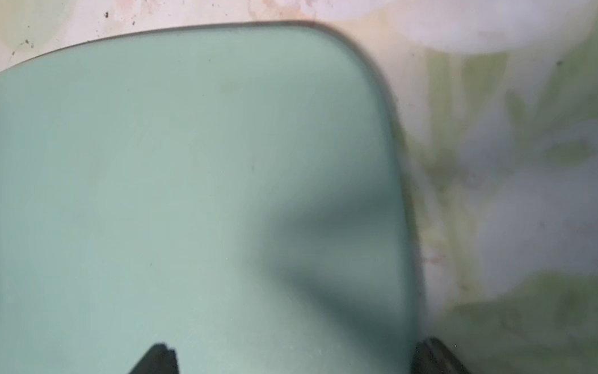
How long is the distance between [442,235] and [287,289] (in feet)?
0.17

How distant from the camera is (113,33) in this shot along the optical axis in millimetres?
175

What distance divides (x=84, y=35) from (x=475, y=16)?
0.617 ft

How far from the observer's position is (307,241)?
122mm

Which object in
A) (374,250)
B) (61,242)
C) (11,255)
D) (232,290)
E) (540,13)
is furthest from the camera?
(11,255)

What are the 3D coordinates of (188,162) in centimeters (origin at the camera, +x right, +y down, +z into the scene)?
(-4.4, -1.0, 14.7)

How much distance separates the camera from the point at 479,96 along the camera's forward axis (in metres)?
0.10

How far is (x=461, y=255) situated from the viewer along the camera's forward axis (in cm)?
10.0

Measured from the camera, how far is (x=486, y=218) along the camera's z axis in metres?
0.10

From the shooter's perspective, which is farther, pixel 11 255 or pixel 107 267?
pixel 11 255

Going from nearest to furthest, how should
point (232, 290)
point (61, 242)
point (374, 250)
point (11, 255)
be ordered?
point (374, 250) → point (232, 290) → point (61, 242) → point (11, 255)

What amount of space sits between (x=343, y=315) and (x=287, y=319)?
2.0cm

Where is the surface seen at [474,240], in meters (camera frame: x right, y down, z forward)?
(0.042, 0.011, 0.098)

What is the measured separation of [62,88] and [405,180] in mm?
191

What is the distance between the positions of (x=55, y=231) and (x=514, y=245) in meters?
0.21

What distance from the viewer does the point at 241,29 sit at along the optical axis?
0.430 feet

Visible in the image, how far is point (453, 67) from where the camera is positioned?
0.10 m

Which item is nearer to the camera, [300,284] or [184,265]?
[300,284]

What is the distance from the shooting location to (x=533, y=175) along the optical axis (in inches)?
3.58

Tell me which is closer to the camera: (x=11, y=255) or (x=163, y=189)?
(x=163, y=189)

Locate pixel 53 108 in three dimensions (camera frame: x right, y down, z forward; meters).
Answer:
(-0.138, -0.041, 0.204)

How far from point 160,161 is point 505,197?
0.12m

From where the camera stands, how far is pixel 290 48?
4.76 inches
